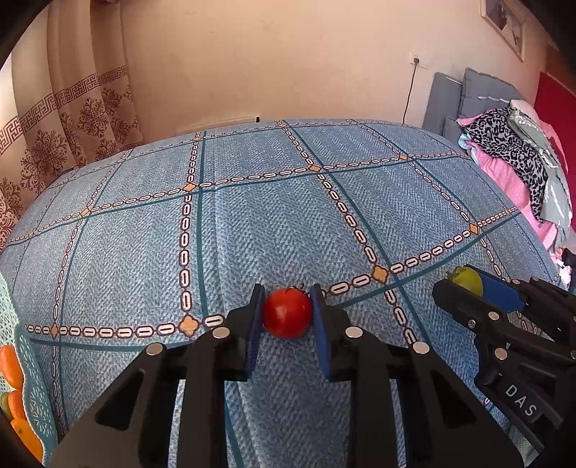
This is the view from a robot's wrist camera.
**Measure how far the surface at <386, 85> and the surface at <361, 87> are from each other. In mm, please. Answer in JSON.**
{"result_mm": 177}

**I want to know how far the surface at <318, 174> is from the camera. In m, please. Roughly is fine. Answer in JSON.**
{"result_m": 0.21}

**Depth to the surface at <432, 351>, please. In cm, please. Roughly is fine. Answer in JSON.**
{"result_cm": 6}

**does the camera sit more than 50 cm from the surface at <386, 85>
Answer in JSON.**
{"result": true}

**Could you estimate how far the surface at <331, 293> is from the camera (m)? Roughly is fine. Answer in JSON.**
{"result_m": 0.13}

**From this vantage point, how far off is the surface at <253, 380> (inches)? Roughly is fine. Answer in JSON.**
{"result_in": 4}

